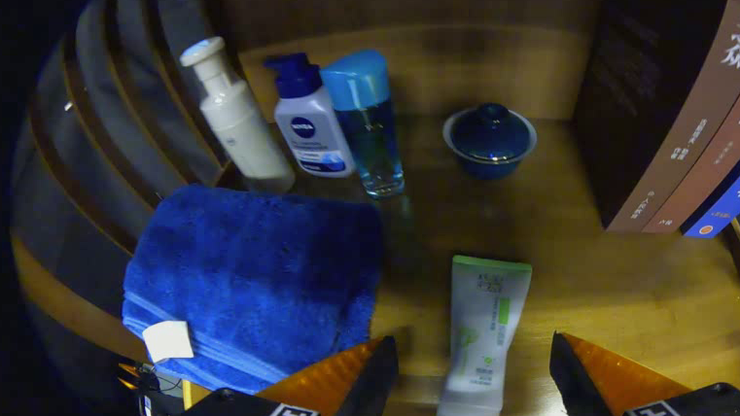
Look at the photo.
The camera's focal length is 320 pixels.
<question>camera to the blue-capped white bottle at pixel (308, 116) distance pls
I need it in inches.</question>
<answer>roughly 9.2 inches</answer>
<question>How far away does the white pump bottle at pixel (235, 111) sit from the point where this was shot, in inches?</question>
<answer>roughly 8.7 inches</answer>
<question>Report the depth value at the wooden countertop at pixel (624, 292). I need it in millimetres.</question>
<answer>roughly 164 millimetres</answer>
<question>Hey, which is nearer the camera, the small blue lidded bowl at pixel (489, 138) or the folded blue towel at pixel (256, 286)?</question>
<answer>the folded blue towel</answer>
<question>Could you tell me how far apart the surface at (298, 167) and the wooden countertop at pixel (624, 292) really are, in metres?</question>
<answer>roughly 0.319 metres</answer>
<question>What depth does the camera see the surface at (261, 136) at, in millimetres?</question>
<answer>roughly 253 millimetres</answer>
